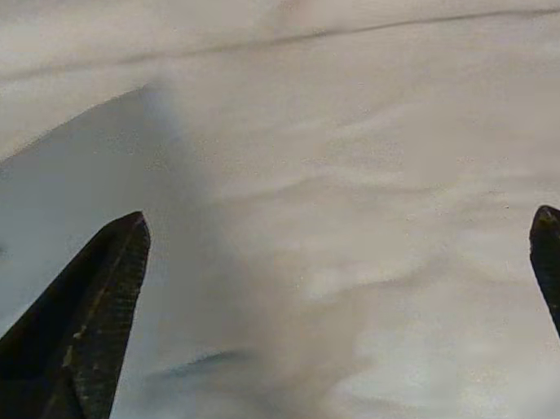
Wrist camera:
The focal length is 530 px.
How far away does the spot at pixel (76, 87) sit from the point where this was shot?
That's 34.2 in.
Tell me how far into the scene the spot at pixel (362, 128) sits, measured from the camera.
Its depth is about 28.9 in.
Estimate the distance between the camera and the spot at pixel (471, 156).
Maybe 26.5 in.
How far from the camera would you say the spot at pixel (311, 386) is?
Roughly 19.1 in from the viewpoint.
